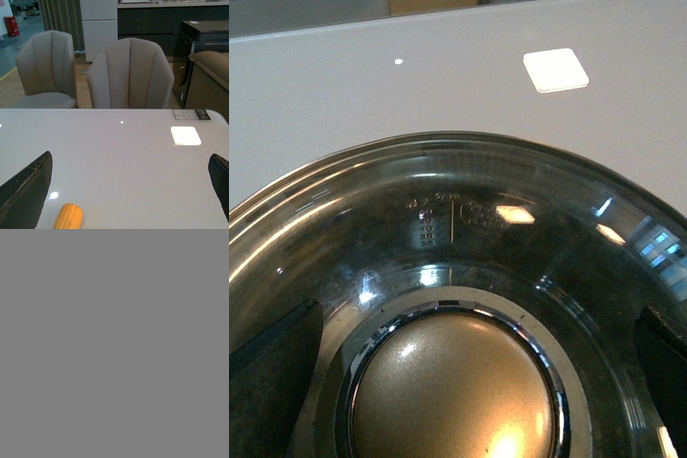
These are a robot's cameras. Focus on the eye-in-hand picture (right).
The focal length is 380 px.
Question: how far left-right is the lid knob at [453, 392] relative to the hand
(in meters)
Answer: left: 0.007 m

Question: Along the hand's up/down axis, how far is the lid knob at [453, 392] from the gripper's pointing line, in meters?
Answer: down: 0.003 m

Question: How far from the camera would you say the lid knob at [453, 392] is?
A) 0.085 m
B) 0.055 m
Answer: A)

